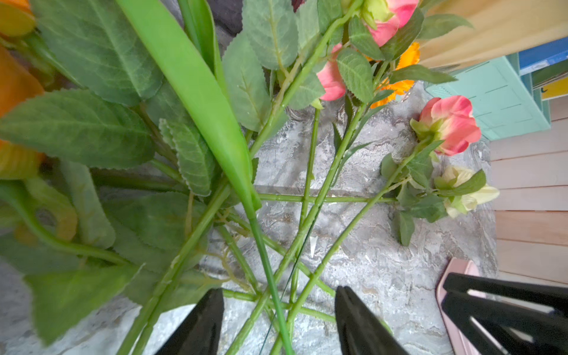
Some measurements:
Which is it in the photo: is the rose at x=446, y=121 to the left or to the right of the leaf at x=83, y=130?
right
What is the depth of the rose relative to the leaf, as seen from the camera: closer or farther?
farther
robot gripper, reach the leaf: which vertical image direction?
up
